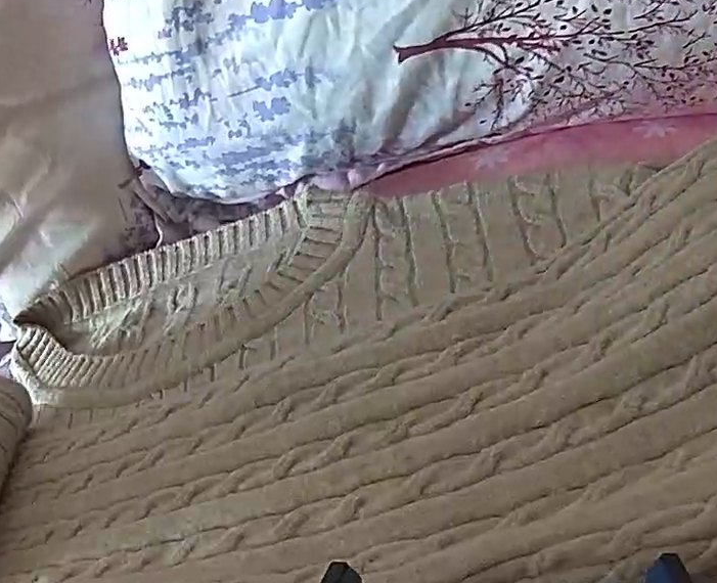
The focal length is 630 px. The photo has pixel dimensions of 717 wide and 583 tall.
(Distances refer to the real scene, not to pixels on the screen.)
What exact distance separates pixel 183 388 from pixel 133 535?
6.7cm

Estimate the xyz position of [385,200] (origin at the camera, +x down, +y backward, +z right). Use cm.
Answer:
(-3.9, -27.3, 1.1)

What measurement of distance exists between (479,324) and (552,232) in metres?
0.05

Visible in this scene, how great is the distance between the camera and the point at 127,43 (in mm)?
263

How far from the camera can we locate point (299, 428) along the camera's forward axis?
20.4cm

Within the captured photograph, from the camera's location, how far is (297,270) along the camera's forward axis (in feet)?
0.90

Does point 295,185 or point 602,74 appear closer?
point 602,74

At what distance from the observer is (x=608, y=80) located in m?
0.23

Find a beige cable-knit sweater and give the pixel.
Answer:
(466, 414)

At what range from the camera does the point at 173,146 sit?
0.951 ft

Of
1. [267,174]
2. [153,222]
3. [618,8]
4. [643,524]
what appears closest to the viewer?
[643,524]

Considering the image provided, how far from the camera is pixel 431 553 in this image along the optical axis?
146 mm

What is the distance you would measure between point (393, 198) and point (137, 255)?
5.77 inches

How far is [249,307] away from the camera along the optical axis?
27.0 cm

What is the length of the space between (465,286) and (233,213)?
0.511 ft

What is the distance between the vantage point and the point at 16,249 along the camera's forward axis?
311mm

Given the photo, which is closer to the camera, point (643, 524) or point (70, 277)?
point (643, 524)

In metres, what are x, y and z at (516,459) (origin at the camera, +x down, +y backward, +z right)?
(0.044, -0.158, 0.041)
